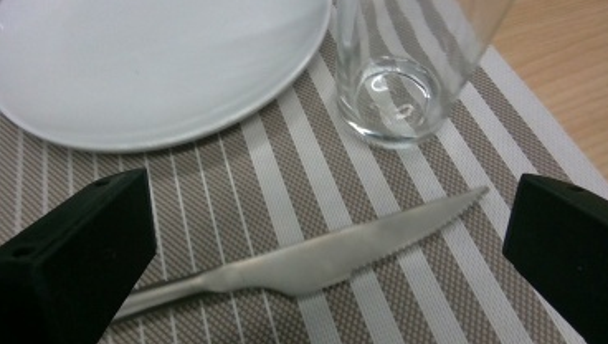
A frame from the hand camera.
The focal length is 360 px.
I want to know how far the point at column 306, row 232 is from the camera.
Maybe 16.0 cm.
What distance is the point at column 161, row 9 from the camera at?
Somewhere near 22.7 cm.
How far is the striped mat at column 443, row 321 away from the plate at column 151, row 58?
roughly 20.2 cm
Can you tell me which is farther away, the plate at column 151, row 58 or the striped mat at column 443, row 321?
The more distant is the plate.
Estimate the distance that separates the point at column 166, row 86 and the knife at column 309, row 260.
roughly 12.4 cm
